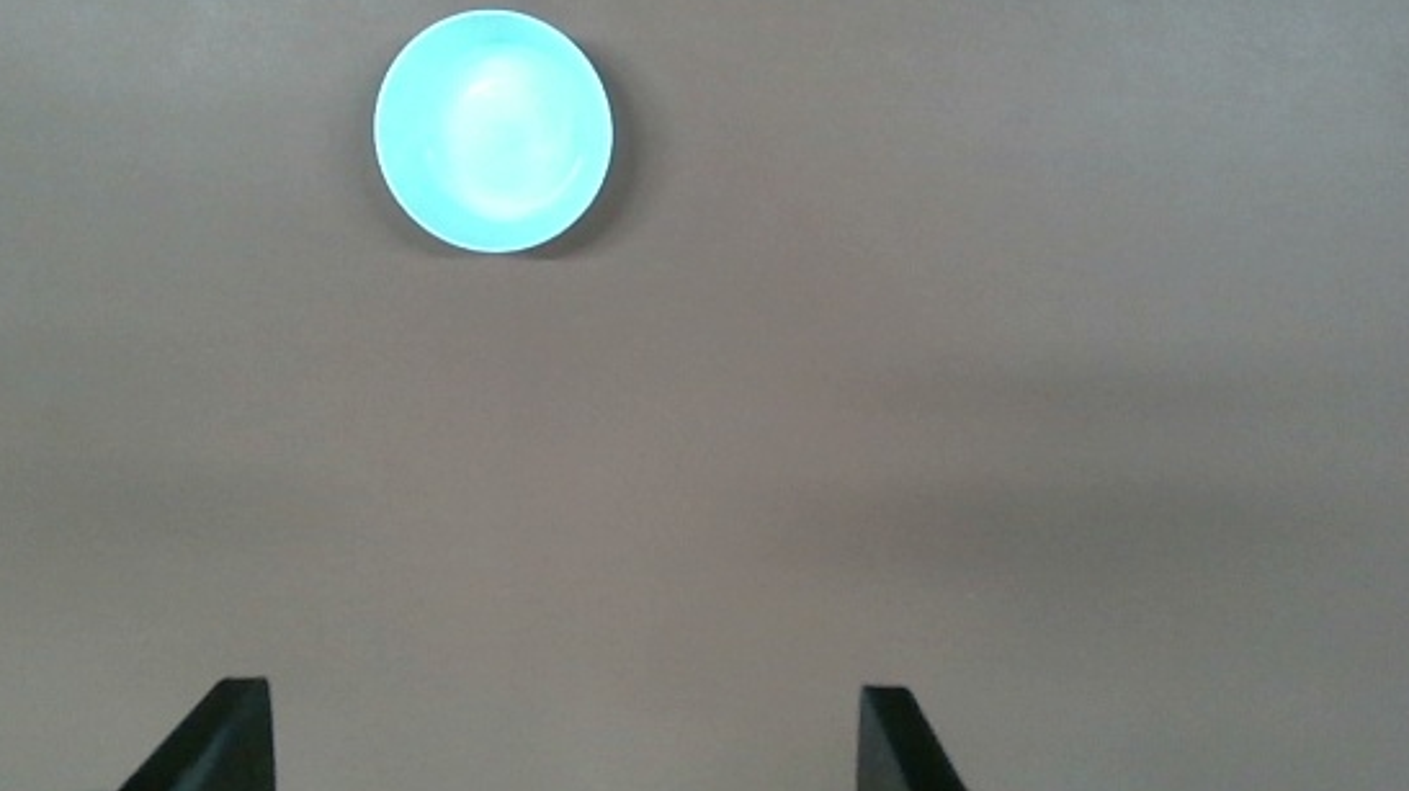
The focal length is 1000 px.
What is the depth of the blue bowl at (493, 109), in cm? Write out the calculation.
Actual size ≈ 12.1 cm
Edge pixels: (493, 11), (493, 251)
Size in the image = 251 − 11 = 240 px
Depth = focal length × actual size / size in the image = 1000 × 12.1 / 240 = 50.4 cm
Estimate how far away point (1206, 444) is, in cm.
56.9
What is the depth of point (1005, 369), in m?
0.563
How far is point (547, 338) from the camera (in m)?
0.564
